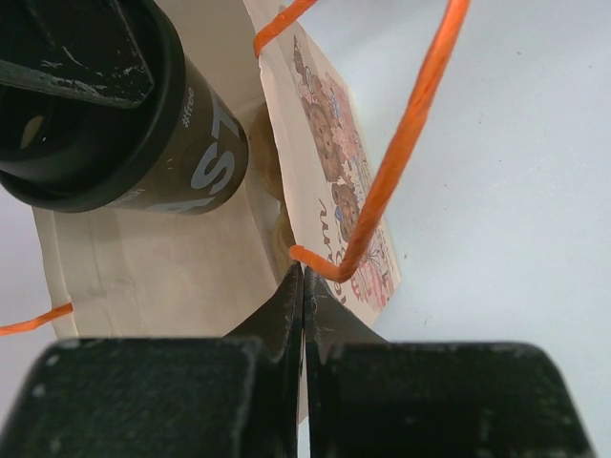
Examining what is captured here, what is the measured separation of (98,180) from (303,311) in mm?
89

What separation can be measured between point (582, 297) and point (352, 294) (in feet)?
0.786

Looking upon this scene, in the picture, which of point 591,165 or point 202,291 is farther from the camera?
point 591,165

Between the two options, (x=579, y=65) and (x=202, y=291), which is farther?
(x=579, y=65)

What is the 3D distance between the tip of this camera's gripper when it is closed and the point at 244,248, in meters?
0.198

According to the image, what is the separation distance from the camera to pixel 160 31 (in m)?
0.128

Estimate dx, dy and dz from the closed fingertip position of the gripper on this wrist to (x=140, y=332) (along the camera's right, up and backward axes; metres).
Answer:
(-0.096, -0.041, -0.067)

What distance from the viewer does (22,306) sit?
1.641 feet

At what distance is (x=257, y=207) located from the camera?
36.3 centimetres

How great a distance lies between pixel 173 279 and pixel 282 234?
133mm

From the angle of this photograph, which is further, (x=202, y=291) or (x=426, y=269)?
(x=426, y=269)

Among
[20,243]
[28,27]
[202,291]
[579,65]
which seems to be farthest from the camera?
[20,243]

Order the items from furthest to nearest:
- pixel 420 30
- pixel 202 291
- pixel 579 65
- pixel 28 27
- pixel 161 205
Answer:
pixel 420 30 → pixel 579 65 → pixel 202 291 → pixel 161 205 → pixel 28 27

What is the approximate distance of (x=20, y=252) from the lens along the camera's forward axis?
525 millimetres

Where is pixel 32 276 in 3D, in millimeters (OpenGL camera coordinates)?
(-393, -63, -526)

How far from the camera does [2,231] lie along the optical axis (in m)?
0.515

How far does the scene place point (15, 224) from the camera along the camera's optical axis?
1.747 ft

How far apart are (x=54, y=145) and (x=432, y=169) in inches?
12.55

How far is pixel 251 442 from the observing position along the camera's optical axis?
40 mm

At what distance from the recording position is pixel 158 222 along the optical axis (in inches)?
9.80

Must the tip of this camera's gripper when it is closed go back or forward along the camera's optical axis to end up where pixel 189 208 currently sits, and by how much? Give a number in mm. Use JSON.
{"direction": "forward", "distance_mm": 47}

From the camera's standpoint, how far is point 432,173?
14.28 inches

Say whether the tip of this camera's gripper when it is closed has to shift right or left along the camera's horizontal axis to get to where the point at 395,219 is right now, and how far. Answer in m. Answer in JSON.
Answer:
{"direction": "right", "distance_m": 0.090}

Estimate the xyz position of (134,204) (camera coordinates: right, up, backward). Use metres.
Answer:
(-0.073, 0.011, -0.155)

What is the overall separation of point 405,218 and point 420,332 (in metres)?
0.118

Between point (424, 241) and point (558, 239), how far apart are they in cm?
11.5

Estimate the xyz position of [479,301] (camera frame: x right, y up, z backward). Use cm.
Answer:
(16.3, -6.6, -35.5)
